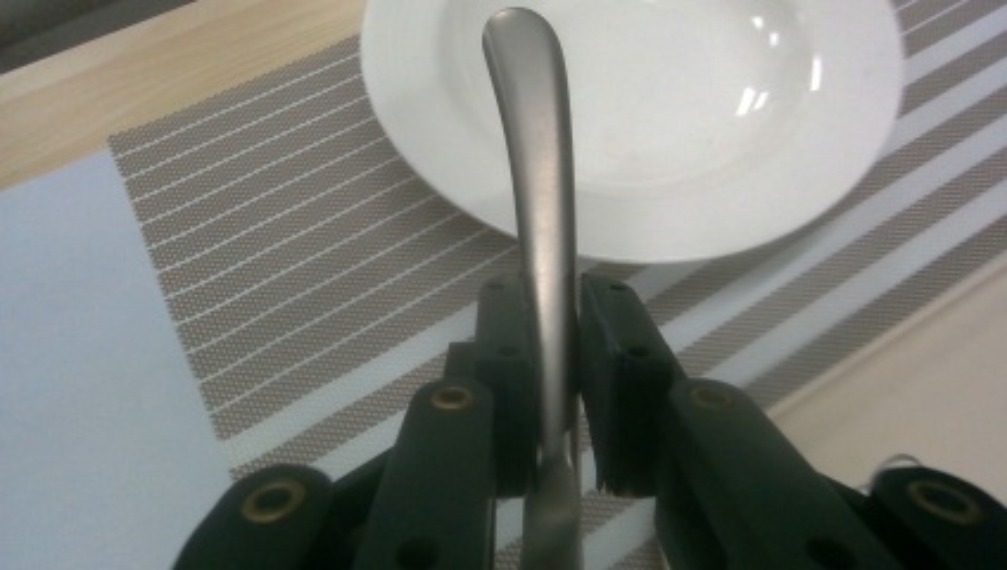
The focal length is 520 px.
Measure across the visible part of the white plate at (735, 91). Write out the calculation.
Physical size ≈ 18.0 cm
Opposite edges: (385, 130), (889, 130)
Size in pixels = 889 − 385 = 504 px
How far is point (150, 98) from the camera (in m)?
0.252
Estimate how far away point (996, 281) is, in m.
0.192
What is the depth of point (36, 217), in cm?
21.7
